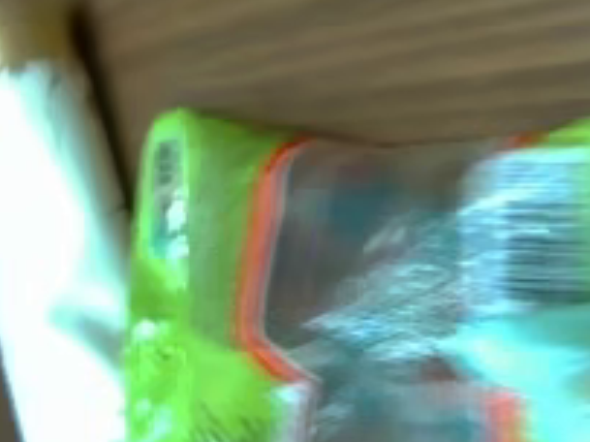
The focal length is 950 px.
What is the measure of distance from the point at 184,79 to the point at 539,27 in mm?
141

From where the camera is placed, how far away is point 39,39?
33.9cm

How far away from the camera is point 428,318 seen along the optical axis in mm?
218

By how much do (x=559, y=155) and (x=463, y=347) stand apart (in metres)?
0.051

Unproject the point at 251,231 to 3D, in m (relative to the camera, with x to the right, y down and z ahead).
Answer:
(-0.011, 0.003, 0.256)

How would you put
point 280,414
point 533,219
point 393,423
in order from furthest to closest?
point 280,414 > point 393,423 > point 533,219

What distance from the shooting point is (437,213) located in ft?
0.694

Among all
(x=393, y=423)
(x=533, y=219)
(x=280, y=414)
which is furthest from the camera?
(x=280, y=414)

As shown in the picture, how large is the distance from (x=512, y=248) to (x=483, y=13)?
6.4cm

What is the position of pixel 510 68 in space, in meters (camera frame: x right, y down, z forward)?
(0.053, -0.037, 0.226)

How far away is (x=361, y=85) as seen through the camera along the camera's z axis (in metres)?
0.262

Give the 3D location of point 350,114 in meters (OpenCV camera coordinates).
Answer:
(0.016, -0.030, 0.268)

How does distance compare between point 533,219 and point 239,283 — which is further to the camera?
point 239,283

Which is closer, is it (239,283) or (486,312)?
(486,312)

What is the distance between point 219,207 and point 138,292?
63mm

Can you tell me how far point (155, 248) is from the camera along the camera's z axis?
31.3 centimetres

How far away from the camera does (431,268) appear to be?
0.214 metres

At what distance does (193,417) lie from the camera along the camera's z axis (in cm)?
30.6

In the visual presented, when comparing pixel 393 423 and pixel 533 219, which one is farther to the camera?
pixel 393 423

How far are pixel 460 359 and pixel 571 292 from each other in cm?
3.5

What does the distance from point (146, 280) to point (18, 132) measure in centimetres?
7.1

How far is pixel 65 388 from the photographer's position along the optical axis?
33.9 centimetres

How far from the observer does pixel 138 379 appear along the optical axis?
1.046 ft
